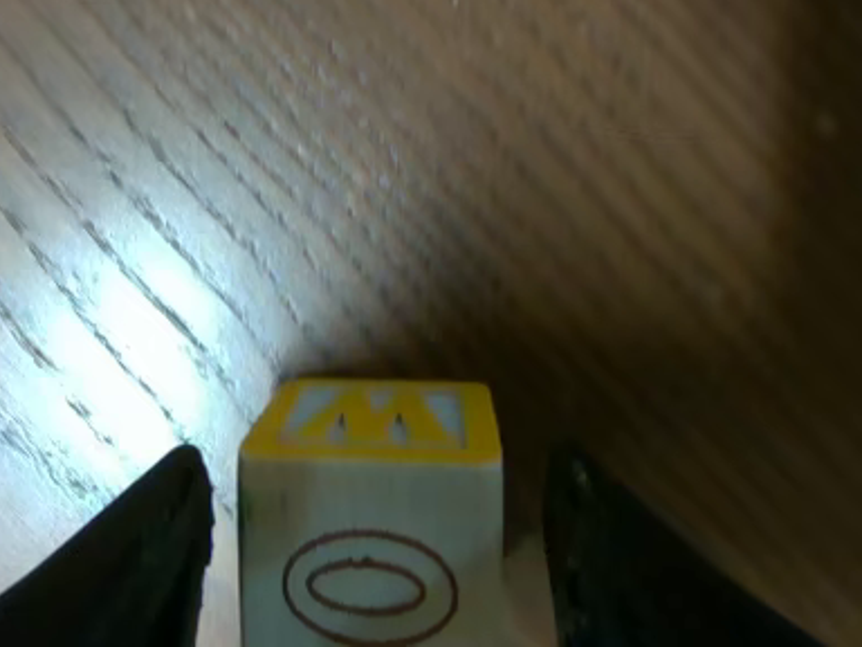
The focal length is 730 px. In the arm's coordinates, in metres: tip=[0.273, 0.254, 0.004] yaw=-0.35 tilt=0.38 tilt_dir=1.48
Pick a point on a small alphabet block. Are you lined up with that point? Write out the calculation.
Small alphabet block: at (373, 520)
Going straight down, the gripper lands at: (362, 507)
Offset right in the picture: about 0.003 m
Offset up in the picture: about 0.005 m
Picture right, in the arm's axes = (cos(yaw), sin(yaw)) = (cos(-0.35), sin(-0.35)) = (0.939, -0.343)
Picture up, in the arm's axes = (-sin(yaw), cos(yaw)) = (0.343, 0.939)
Move = offset right * picture right + offset up * picture up = 0.003 * (0.939, -0.343) + 0.005 * (0.343, 0.939) = (0.005, 0.004) m
Target = tip + move = (0.273, 0.254) + (0.005, 0.004) = (0.278, 0.258) m
Distance to move = sqrt(0.005^2 + 0.004^2) = 0.006 m
Lined up (within 0.02 m)? 0.006 < 0.02, so yes
